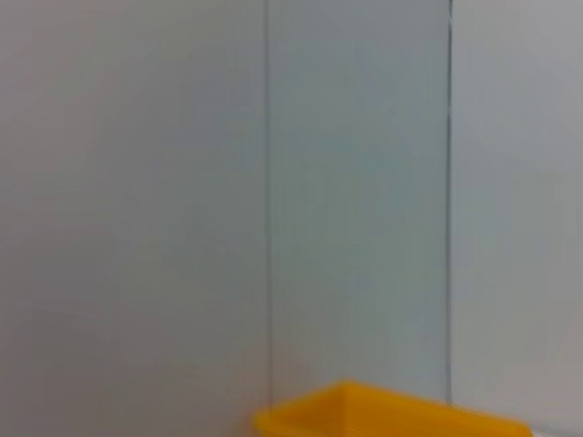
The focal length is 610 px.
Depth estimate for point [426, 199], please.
84.1 cm.
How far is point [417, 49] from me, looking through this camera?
79.0 cm.
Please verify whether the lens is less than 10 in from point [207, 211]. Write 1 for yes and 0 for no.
0
